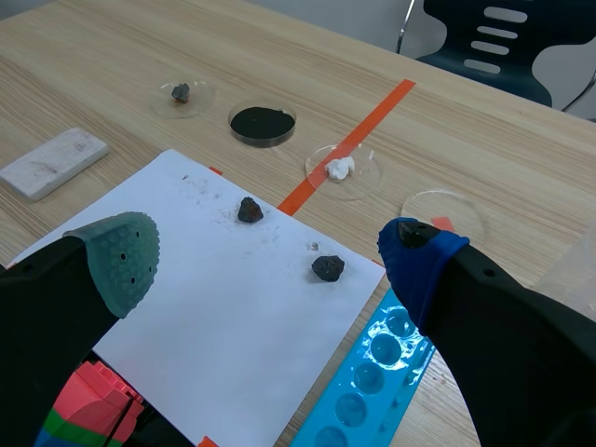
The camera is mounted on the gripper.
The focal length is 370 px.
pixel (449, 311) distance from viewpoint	3.7 in
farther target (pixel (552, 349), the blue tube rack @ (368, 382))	The blue tube rack @ (368, 382)
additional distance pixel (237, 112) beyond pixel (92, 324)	15.9 in
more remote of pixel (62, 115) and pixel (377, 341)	Pixel (62, 115)
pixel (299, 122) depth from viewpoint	19.4 in
